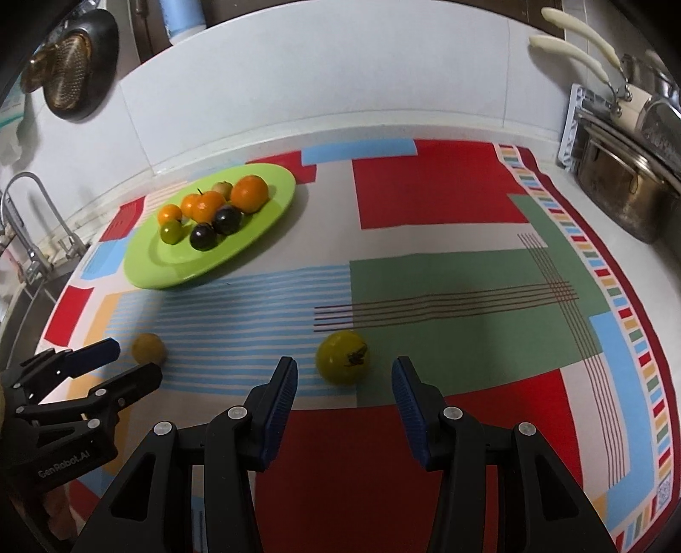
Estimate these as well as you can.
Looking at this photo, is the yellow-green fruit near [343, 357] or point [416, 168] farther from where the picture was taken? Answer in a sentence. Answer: My answer is point [416, 168].
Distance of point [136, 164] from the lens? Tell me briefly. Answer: About 12.3 inches from the camera.
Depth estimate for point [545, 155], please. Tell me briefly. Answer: Roughly 12.0 inches from the viewpoint.
